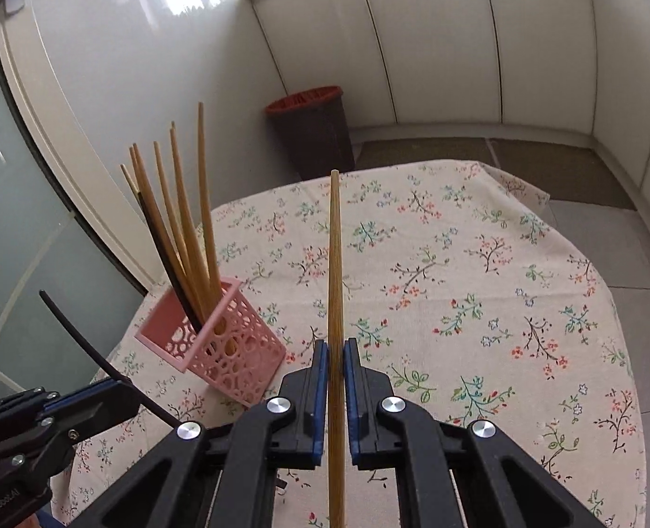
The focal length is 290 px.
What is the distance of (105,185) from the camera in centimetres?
34.1

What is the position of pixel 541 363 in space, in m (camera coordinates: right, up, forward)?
(0.175, -0.079, 0.176)

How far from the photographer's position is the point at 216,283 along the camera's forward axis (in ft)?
0.66

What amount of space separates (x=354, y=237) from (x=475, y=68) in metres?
0.86

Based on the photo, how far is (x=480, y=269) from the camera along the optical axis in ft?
0.85

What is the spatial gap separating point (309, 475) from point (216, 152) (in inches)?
30.27

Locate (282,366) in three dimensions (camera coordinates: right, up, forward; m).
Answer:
(-0.040, -0.095, 0.255)

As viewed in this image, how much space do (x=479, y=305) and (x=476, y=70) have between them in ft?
3.02

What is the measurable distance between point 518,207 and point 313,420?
337 mm

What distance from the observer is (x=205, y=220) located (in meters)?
0.19

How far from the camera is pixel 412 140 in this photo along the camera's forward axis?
1021mm

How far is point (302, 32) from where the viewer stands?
0.78m

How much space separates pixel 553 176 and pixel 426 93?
51.8 cm

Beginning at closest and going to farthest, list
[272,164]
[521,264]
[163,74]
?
[521,264], [163,74], [272,164]

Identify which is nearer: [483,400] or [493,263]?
[483,400]

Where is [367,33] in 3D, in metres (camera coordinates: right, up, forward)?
(0.134, 0.778, 0.736)

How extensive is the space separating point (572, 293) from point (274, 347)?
0.29 m

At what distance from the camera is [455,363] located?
0.677 feet

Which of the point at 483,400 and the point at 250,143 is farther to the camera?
the point at 250,143

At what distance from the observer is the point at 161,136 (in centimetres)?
54.2

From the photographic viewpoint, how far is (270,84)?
2.961 ft

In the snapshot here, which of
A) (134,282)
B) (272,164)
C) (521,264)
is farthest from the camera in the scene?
(272,164)
